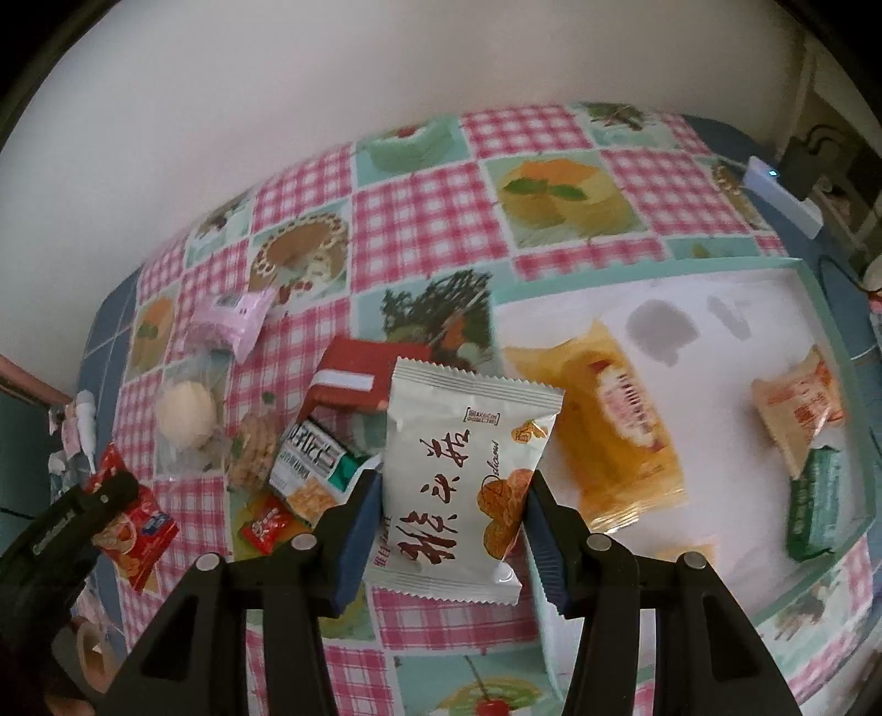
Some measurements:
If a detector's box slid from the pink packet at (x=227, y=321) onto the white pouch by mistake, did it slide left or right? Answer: right
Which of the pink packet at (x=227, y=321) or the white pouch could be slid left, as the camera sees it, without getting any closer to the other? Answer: the pink packet
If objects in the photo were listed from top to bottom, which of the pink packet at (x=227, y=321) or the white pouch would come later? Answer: the white pouch
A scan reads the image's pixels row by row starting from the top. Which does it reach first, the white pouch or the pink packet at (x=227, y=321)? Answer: the pink packet
